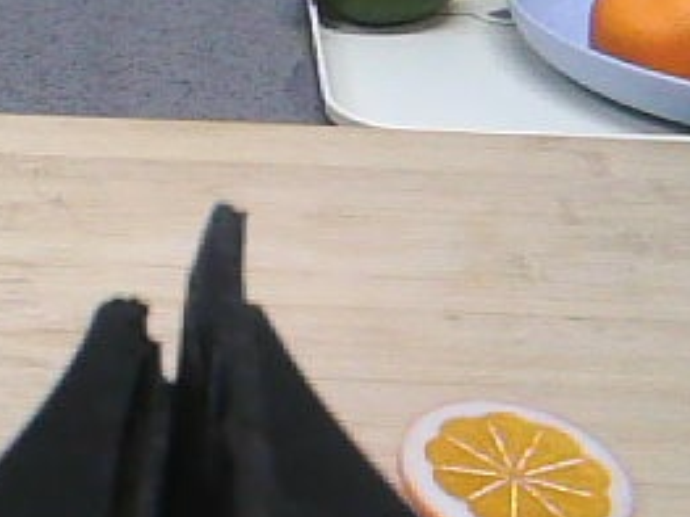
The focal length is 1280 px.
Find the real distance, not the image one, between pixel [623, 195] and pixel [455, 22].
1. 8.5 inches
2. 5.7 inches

1.

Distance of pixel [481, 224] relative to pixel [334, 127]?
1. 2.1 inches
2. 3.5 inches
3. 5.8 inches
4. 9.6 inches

2.

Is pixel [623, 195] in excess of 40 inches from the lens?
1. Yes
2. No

2.

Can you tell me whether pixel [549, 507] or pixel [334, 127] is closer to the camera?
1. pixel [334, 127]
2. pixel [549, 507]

2.

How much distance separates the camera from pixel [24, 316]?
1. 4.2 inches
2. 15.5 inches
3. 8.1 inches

2.

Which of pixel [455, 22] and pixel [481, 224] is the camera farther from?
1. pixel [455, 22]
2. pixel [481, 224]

1.

